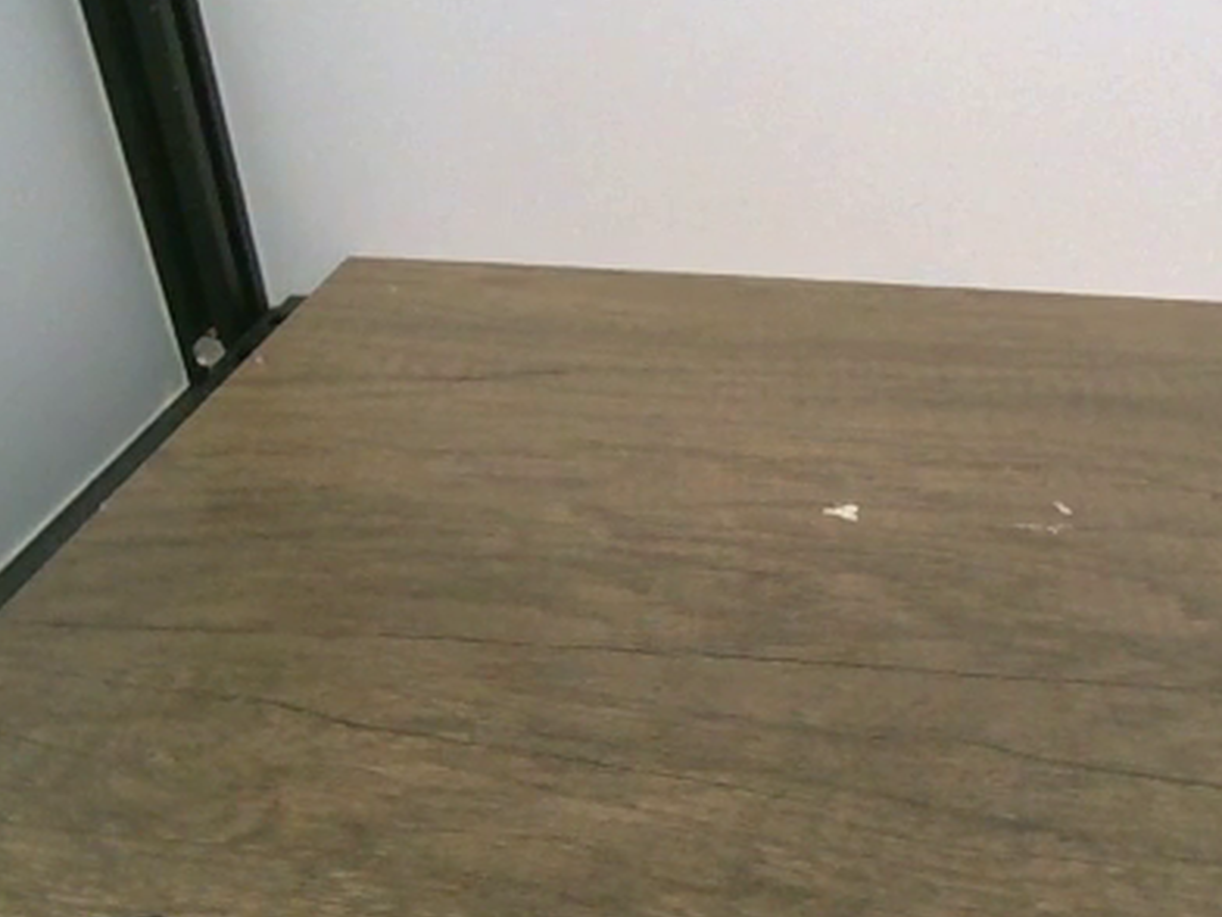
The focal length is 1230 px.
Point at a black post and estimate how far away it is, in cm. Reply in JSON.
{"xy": [129, 42], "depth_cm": 43.1}
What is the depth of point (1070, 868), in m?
0.245
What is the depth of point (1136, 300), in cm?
47.1
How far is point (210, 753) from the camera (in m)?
0.270
